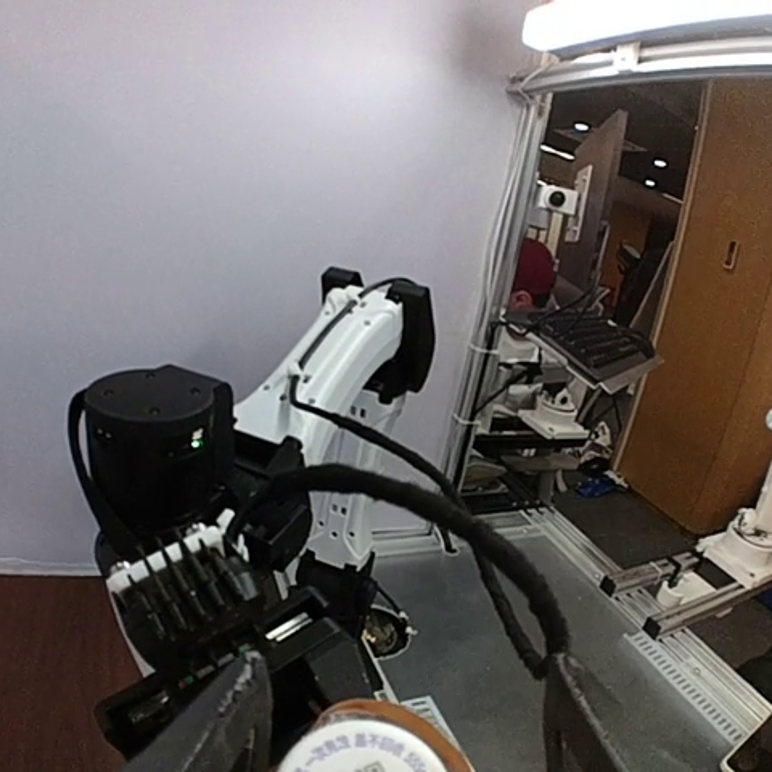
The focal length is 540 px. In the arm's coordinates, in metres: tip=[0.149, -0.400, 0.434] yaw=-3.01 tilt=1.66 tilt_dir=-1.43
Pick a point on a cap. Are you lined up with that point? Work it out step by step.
Cap: at (357, 748)
Where the gripper would land, going straight down: below the image
Gap right in the image ≈ -0.009 m
Gap up in the image ≈ -0.019 m, after correcting for the viewing angle (in raw pixels, the point is above the landing spot)
Image right, in the arm's axes = (cos(yaw), sin(yaw)) = (cos(-3.01), sin(-3.01)) = (-0.991, -0.131)
Image up, in the arm's axes = (-sin(yaw), cos(yaw)) = (0.131, -0.991)
Move = gap right * image right + gap up * image up = -0.009 * (-0.991, -0.131) + (-0.019) * (0.131, -0.991) = (0.006, 0.020) m
Target = tip + move = (0.149, -0.400) + (0.006, 0.020) = (0.155, -0.380) m
Distance to move = sqrt(0.006^2 + 0.020^2) = 0.021 m
Lined up (within 0.02 m)? 0.021 >= 0.02, so no
